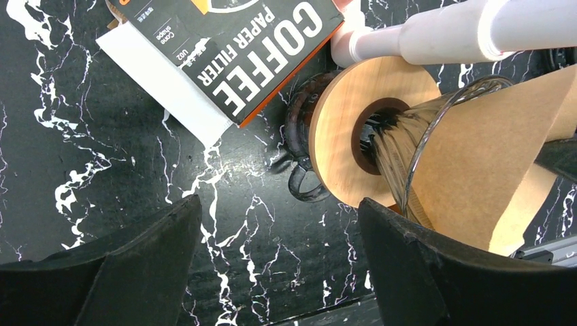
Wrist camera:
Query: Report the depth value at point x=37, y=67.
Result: 23.3 cm
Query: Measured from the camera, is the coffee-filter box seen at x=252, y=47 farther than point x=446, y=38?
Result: Yes
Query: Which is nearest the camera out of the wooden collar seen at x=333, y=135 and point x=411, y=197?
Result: Point x=411, y=197
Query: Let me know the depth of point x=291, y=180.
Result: 29.4 cm
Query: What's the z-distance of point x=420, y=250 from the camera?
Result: 8.4 cm
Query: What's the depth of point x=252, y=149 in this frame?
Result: 30.8 cm
